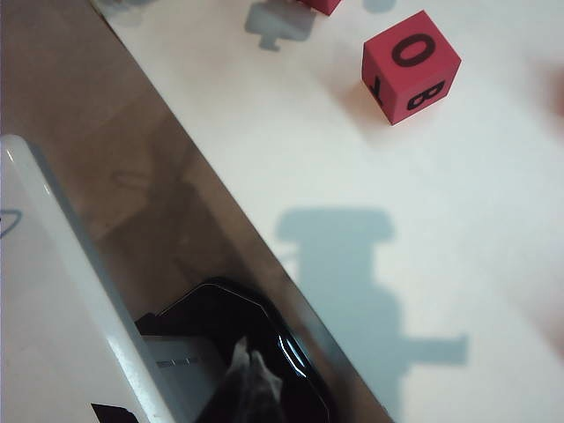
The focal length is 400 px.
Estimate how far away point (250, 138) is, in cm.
35.0
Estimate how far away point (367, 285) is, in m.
0.31
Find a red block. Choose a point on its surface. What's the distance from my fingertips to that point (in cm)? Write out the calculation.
Where the fingertips would meet: at (249, 366), depth ~ 9.6 cm
Red block: at (410, 62), depth ~ 28.6 cm
Ahead = object depth - fingertip depth = 28.6 - 9.6 = 19.0 cm
Right of the fingertips ~ 9.6 cm
Down from the fingertips ~ -14.2 cm
Straight-line distance = sqrt(ahead**2 + right**2 + down**2) = sqrt(19.0**2 + 9.6**2 + (-14.2)**2) = 25.6 cm
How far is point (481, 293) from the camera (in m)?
0.29
